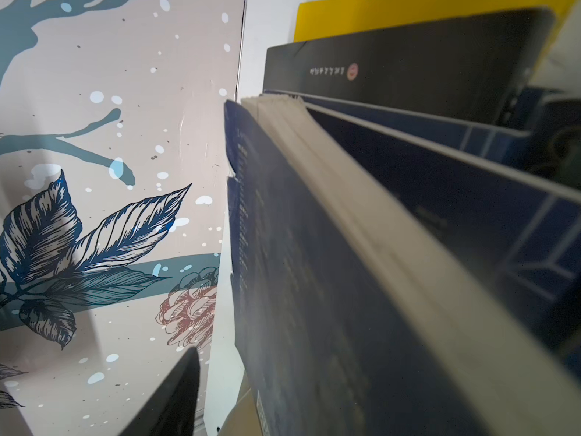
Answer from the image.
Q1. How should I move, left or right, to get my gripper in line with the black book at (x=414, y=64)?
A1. Right.

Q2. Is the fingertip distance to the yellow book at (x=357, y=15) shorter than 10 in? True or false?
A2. True.

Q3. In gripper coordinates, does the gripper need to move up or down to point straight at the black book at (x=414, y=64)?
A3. Up.

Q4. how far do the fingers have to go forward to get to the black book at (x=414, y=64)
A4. About 1.7 in.

